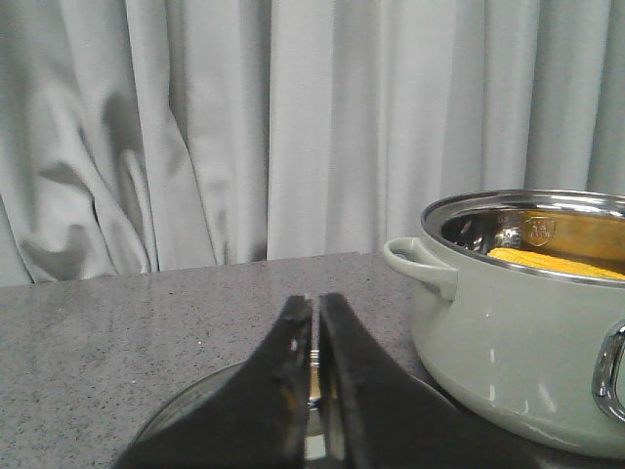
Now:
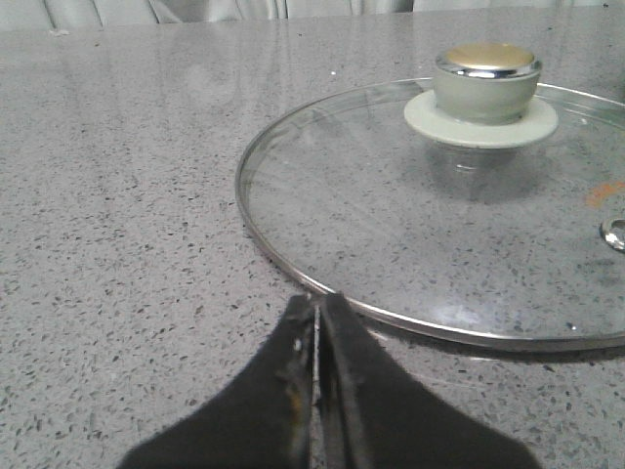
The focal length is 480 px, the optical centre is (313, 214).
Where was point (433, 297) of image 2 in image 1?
out of view
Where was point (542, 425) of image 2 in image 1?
out of view
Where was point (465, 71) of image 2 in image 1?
hidden
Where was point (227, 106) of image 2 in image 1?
[102, 395]
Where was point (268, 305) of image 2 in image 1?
out of view
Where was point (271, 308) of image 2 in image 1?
out of view
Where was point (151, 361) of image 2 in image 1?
out of view
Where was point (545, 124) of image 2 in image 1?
hidden
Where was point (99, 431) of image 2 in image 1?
out of view
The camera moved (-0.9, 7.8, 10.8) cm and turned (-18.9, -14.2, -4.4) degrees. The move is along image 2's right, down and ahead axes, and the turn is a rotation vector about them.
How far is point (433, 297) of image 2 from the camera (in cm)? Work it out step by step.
In image 1: out of view, so can't triangulate
Estimated depth ~ 18.6 cm
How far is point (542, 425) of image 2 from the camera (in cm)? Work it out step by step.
In image 1: out of view, so can't triangulate
Estimated depth ~ 14.2 cm
